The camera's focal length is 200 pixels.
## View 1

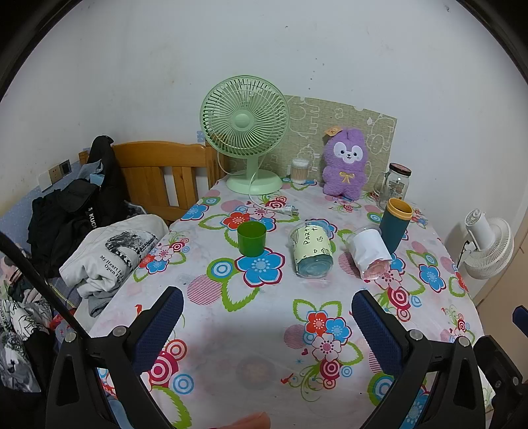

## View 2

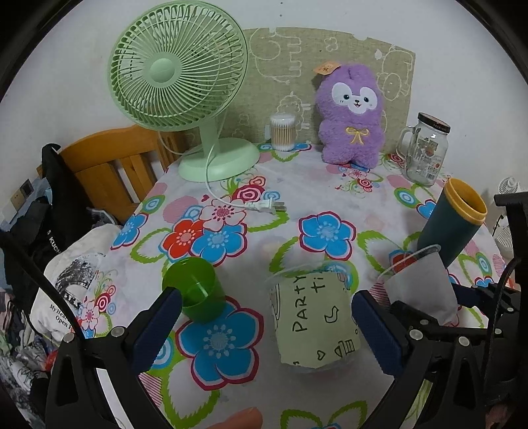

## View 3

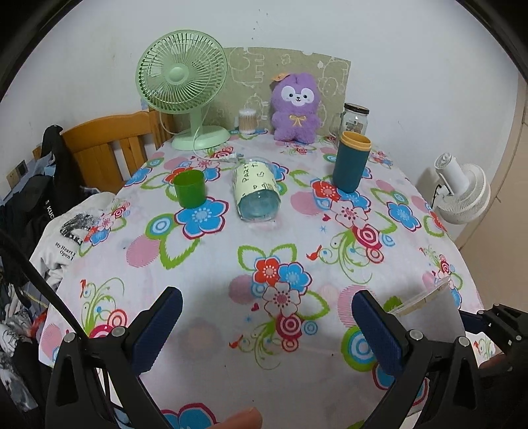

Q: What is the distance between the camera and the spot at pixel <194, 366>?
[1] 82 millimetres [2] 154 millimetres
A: [2] 154 millimetres
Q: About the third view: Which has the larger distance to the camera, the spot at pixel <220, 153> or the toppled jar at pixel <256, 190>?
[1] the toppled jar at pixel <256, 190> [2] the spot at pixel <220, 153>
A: [2] the spot at pixel <220, 153>
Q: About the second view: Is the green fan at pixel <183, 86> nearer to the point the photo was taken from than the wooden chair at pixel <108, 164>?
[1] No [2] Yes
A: [2] Yes
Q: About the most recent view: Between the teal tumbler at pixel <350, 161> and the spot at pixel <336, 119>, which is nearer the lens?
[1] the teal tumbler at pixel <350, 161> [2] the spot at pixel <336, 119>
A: [1] the teal tumbler at pixel <350, 161>
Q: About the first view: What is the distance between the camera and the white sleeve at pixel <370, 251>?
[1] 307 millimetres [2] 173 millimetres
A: [1] 307 millimetres
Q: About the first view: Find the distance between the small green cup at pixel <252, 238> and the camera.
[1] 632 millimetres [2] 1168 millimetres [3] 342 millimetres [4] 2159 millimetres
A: [3] 342 millimetres
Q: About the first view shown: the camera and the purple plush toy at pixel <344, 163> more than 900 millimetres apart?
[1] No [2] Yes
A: [1] No
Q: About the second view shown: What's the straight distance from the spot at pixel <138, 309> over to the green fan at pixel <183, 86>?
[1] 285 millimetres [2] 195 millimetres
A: [1] 285 millimetres
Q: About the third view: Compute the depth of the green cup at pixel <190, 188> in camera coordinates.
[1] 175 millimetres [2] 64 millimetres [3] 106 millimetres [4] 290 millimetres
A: [4] 290 millimetres
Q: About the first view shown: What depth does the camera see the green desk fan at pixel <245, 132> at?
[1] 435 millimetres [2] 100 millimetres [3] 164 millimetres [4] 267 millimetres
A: [1] 435 millimetres
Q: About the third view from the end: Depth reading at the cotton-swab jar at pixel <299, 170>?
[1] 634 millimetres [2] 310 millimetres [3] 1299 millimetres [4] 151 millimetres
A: [1] 634 millimetres
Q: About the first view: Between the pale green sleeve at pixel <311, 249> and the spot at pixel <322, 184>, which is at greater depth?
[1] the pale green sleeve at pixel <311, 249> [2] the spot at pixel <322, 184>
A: [2] the spot at pixel <322, 184>
